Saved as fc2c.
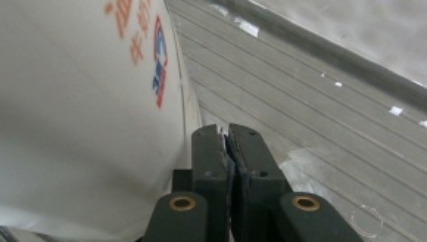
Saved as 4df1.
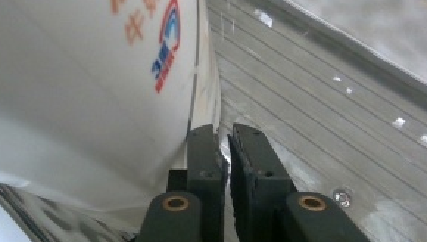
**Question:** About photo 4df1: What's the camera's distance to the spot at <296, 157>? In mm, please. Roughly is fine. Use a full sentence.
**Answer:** The distance from the camera to the spot at <296, 157> comes out to 152 mm.

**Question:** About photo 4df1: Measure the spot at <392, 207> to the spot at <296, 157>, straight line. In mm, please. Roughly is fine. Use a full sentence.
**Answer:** The distance separating the spot at <392, 207> and the spot at <296, 157> is roughly 45 mm.

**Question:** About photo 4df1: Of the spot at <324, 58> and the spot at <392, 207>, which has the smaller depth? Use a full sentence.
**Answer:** The spot at <324, 58> and the spot at <392, 207> differ in depth, and the closer of them is the spot at <392, 207>.

